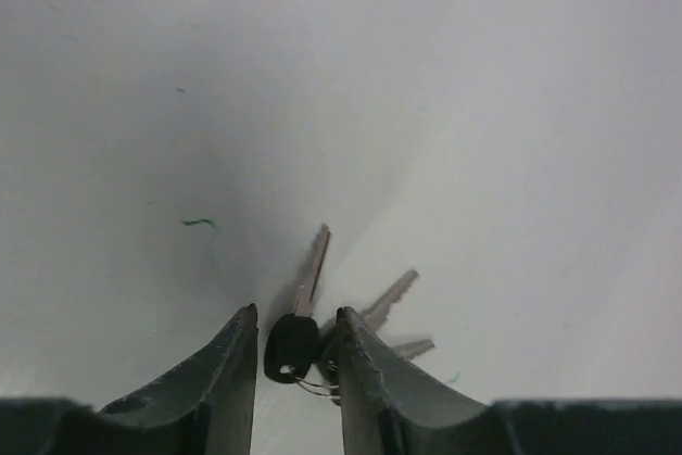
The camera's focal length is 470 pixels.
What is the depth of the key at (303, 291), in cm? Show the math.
True size ≈ 5.3 cm
Opposite edges: (284, 383), (316, 237)
Size in the image = √((316 − 284)² + (383 − 237)²) = 149 px
Distance = focal length × true size / size in the image = 470 × 5.3 / 149 = 16.7 cm
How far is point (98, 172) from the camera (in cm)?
12.5
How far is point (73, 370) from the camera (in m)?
0.134
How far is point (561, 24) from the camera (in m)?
0.192
